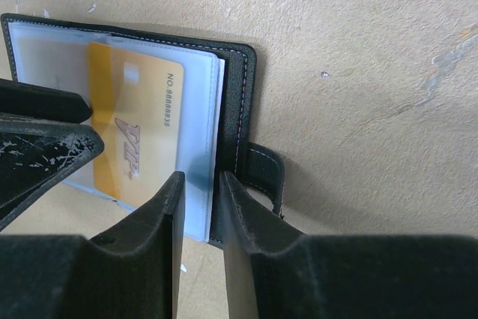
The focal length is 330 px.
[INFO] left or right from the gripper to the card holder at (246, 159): Right.
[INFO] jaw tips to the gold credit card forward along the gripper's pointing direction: 3 cm.
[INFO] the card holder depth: 14 cm.
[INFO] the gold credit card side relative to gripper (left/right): Left.
